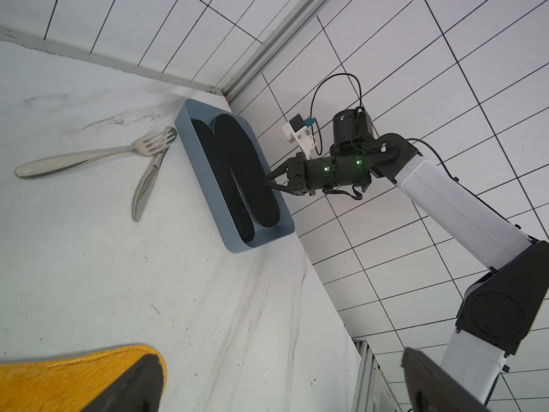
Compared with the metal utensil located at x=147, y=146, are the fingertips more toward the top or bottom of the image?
The fingertips are nearer the bottom of the image than the metal utensil located at x=147, y=146.

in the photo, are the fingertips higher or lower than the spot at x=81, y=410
In the photo, the fingertips appear higher than the spot at x=81, y=410.

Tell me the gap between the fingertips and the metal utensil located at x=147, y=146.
Distance is 363mm.

